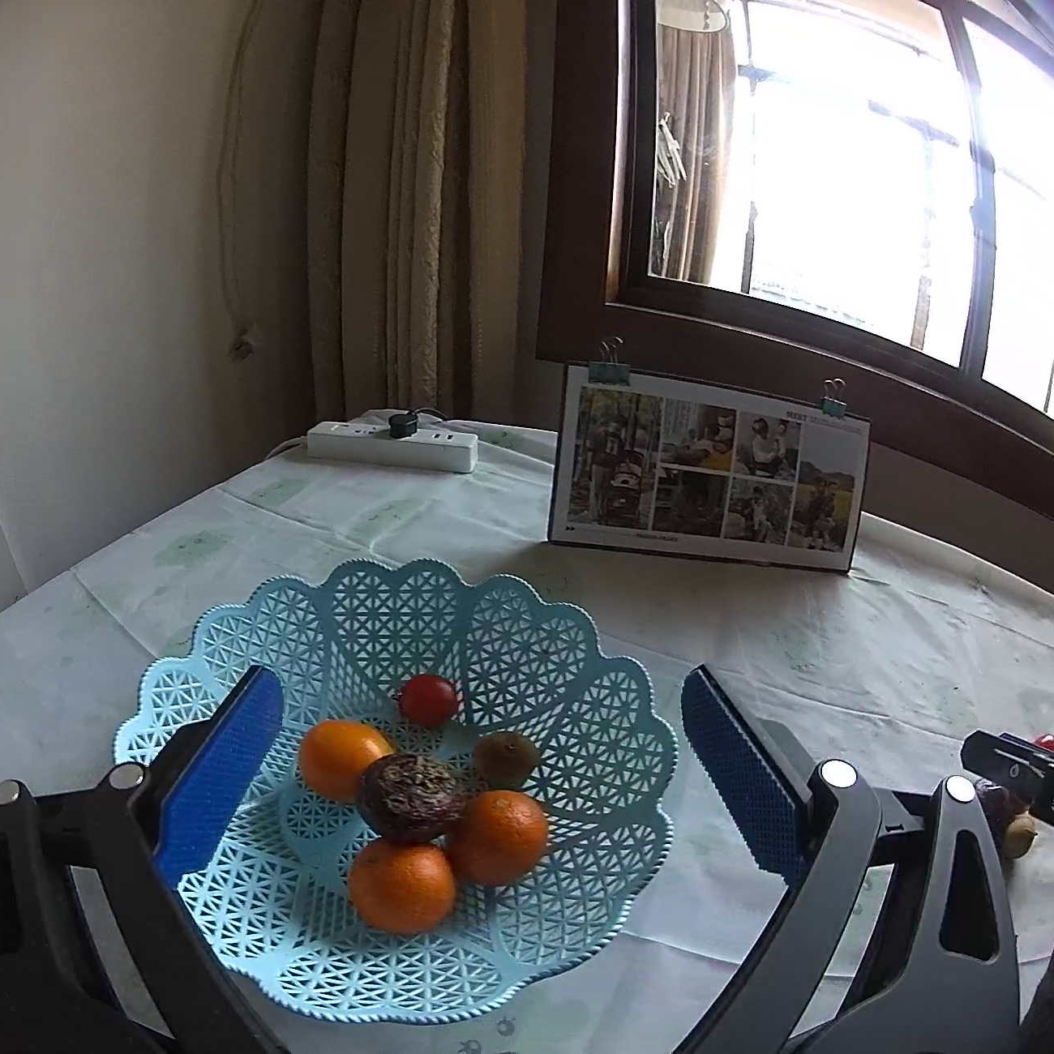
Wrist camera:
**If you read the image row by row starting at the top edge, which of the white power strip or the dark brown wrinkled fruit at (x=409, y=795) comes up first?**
the white power strip

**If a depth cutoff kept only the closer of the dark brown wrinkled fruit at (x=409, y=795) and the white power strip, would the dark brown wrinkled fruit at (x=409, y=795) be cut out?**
no

